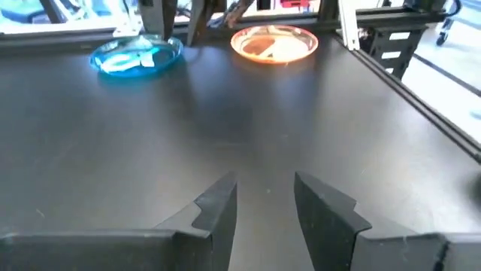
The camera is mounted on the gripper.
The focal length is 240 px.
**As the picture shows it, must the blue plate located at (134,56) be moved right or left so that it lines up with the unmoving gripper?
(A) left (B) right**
B

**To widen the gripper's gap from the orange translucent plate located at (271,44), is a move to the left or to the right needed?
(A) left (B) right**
A

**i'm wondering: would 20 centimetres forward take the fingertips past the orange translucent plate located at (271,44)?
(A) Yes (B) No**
B

